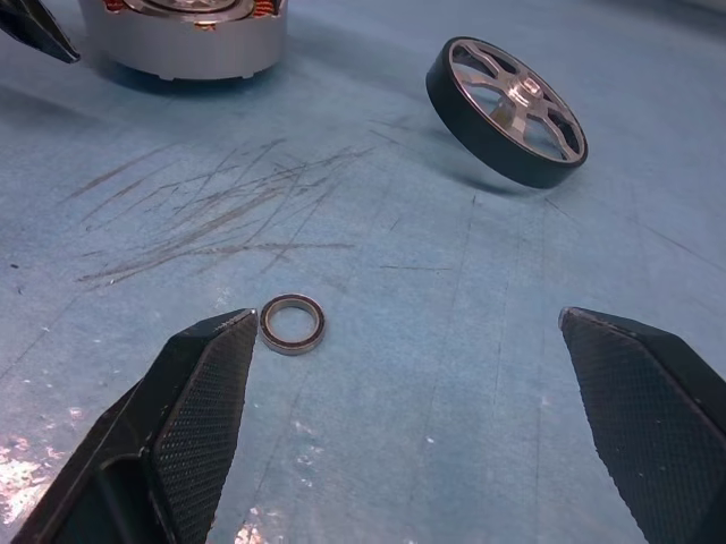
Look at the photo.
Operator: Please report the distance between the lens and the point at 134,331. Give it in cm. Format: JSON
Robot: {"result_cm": 13.3}
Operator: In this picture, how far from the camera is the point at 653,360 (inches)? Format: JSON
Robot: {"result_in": 2.8}
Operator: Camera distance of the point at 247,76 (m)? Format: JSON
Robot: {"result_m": 0.215}
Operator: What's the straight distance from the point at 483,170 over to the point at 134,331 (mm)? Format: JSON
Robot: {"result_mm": 169}
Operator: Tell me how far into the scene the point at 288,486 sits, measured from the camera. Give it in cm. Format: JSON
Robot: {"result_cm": 11.5}
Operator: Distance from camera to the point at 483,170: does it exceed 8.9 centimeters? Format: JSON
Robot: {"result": true}
